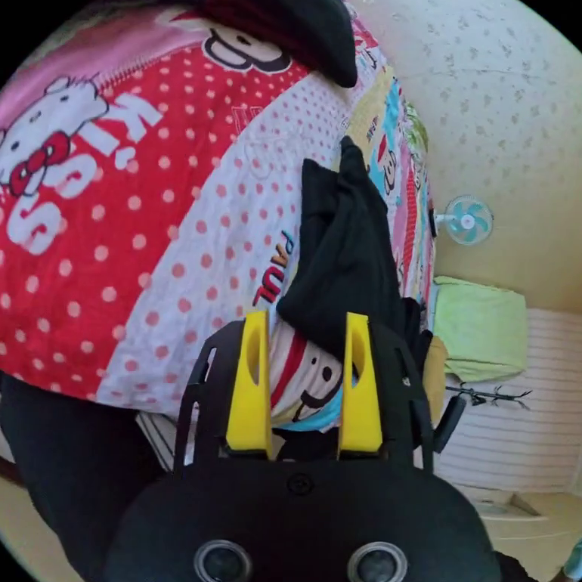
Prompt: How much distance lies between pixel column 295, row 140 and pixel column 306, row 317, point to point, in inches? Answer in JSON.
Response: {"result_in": 7.7}

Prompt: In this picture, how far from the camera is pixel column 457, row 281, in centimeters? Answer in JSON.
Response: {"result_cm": 191.3}

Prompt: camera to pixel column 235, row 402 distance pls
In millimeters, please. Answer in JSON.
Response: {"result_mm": 70}

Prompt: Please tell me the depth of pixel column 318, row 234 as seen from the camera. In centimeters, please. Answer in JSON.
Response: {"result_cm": 21.4}

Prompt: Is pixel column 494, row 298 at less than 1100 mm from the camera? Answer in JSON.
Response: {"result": false}

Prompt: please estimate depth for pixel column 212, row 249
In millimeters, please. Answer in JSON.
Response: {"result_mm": 140}

